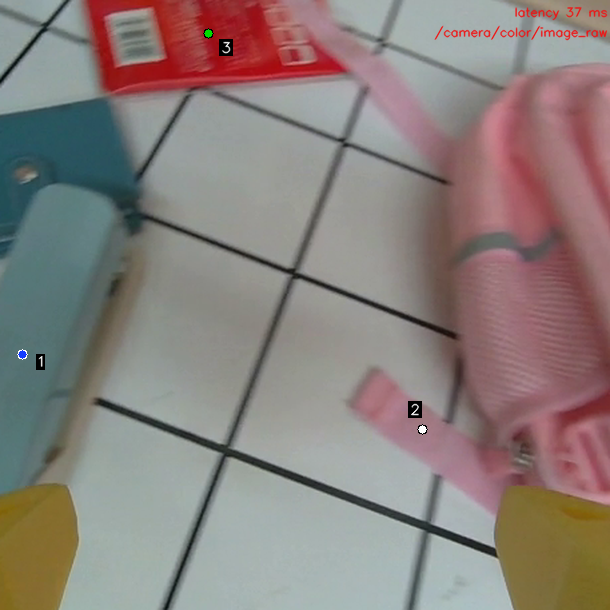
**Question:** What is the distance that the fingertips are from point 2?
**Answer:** 0.181 metres

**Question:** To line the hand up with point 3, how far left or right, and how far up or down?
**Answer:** 0.048 metres left, 0.086 metres up

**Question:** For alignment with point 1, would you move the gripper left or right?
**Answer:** left

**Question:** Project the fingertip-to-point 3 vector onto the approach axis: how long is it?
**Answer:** 0.309 metres

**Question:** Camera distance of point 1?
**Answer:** 0.187 metres

